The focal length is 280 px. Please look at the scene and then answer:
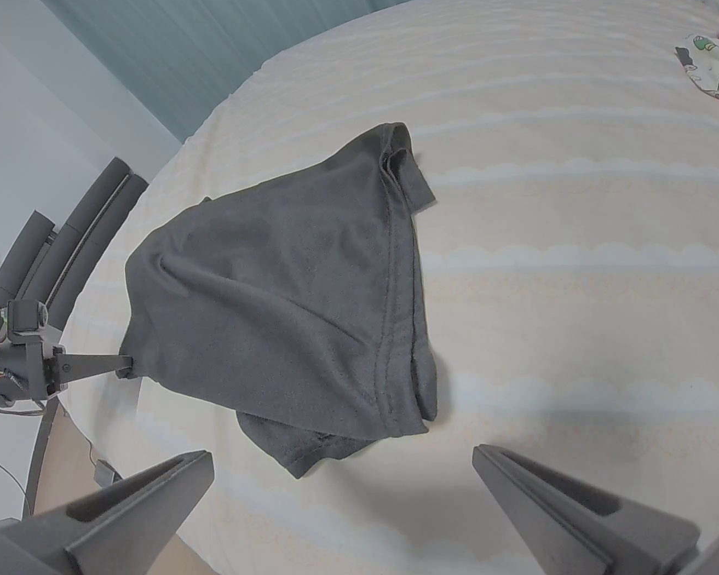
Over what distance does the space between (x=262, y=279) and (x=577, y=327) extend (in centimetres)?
19.5

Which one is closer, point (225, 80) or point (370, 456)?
point (370, 456)

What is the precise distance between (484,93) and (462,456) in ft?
1.03

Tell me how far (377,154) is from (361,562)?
0.823ft

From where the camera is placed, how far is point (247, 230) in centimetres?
22.7

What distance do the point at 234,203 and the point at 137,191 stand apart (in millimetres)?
2050

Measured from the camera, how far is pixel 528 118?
20.7 cm

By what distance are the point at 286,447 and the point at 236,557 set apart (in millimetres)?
79

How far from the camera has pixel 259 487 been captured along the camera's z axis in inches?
5.16

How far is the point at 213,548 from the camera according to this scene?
118mm

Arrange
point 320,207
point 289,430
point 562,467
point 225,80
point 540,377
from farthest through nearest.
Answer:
point 225,80
point 320,207
point 289,430
point 540,377
point 562,467

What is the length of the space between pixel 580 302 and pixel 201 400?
0.810 ft

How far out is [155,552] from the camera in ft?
0.14

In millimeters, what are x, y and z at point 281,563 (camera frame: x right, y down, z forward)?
(-38, 142, 104)

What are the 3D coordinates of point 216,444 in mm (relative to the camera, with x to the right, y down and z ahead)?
(-94, 103, 156)

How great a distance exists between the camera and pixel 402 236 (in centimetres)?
18.1

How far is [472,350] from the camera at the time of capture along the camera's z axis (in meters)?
0.13

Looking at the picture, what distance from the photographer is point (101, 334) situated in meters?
0.33

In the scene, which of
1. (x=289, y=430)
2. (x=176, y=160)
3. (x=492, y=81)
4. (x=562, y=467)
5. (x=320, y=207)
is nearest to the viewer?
(x=562, y=467)

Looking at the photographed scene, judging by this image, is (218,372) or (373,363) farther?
(218,372)

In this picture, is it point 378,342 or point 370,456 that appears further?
point 378,342

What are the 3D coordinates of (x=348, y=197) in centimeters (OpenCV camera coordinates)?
(-0.8, -6.6, 20.6)

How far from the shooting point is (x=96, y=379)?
0.27 meters
